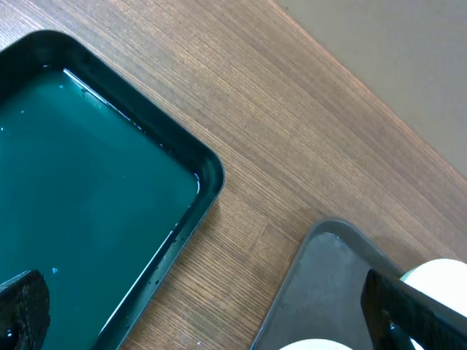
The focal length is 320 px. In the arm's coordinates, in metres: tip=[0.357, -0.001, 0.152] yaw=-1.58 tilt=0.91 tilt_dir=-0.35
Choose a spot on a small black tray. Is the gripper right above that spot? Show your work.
Small black tray: pixel (314, 311)
Spot straight below the gripper: (120, 296)
Gap right in the picture ≈ 0.178 m
Gap up in the picture ≈ -0.011 m
Picture right, in the arm's axes = (cos(yaw), sin(yaw)) = (cos(-1.58), sin(-1.58)) = (-0.009, -1.000)
Picture up, in the arm's axes = (-sin(yaw), cos(yaw)) = (1.000, -0.009)
Move = gap right × picture right + gap up × picture up = 0.178 × (-0.009, -1.000) + (-0.011) × (1.000, -0.009) = (-0.013, -0.178) m
Goal = tip + move = (0.357, -0.001) + (-0.013, -0.178) = (0.344, -0.179) m
Distance to move = √((-0.013)² + (-0.178)²) = 0.178 m
Lined up (within 0.02 m)? 0.178 ≥ 0.02, so no
